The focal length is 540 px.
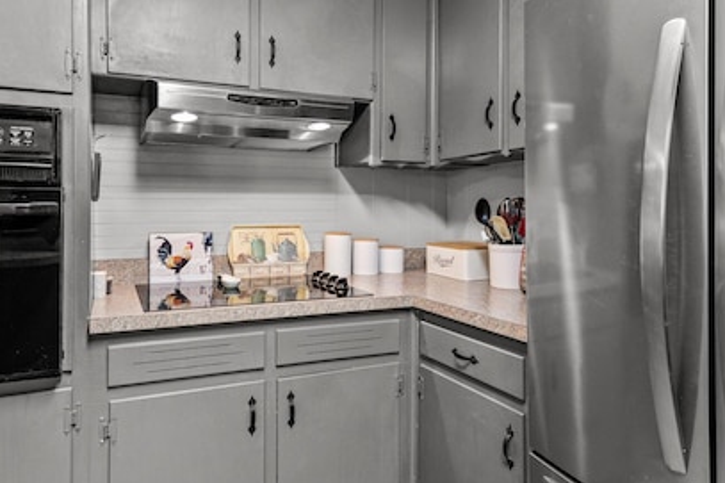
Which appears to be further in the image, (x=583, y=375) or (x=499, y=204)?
(x=499, y=204)

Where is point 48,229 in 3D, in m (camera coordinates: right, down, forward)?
(-0.92, -0.04, 1.49)

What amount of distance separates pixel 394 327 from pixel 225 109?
1.06m

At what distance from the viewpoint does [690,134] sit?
101cm

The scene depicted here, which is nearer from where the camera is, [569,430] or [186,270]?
[569,430]

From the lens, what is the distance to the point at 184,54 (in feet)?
6.60

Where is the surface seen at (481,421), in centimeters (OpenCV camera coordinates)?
(37, 57, 177)

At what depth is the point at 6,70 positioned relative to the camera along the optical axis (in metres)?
1.44

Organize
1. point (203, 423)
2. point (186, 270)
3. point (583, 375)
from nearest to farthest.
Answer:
point (583, 375) < point (203, 423) < point (186, 270)

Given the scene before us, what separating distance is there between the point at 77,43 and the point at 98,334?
0.88 m

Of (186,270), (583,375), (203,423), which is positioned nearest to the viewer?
(583,375)

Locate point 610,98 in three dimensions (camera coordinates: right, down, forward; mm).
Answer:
(502, -294, 1154)

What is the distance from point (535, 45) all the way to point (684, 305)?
70cm

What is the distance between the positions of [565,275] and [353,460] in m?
1.17

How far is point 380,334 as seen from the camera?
2072 millimetres

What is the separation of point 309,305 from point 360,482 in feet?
2.32

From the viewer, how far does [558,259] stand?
4.28ft

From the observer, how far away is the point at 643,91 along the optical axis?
1084 mm

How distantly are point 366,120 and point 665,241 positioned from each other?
1638 mm

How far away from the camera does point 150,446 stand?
1.69 meters

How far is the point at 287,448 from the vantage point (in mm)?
1924

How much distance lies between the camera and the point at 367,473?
2074 mm

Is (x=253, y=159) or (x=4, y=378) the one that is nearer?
(x=4, y=378)
